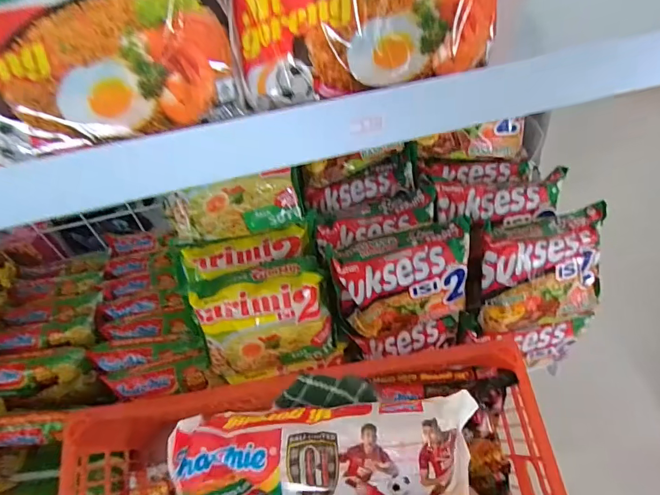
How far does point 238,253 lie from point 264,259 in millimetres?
29

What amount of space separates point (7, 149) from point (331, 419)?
184 mm

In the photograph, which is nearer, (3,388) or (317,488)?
(317,488)

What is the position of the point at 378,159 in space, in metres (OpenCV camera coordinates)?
(0.057, -0.103, 0.500)

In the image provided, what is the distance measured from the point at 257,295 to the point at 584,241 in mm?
326

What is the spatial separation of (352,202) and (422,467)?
36.9cm

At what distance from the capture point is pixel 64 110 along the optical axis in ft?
0.590

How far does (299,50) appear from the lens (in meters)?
0.192

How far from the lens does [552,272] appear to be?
1.387 ft

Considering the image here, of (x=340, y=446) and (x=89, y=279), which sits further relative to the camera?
(x=89, y=279)

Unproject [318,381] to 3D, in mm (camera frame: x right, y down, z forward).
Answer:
(-6, 68, 214)

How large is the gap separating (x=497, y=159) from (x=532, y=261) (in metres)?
0.148

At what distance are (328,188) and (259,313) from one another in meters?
0.177

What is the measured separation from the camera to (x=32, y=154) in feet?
0.607

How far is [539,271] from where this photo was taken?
419 millimetres

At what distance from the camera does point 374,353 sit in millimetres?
463

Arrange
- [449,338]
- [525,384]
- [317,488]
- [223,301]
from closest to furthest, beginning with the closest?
1. [317,488]
2. [525,384]
3. [223,301]
4. [449,338]

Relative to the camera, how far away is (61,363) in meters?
0.491

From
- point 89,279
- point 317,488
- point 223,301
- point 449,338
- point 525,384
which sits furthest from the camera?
point 89,279

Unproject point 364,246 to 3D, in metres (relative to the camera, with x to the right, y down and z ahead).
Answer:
(0.035, -0.001, 0.429)

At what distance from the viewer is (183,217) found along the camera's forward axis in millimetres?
444

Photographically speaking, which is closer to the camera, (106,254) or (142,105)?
(142,105)

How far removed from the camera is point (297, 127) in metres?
0.207
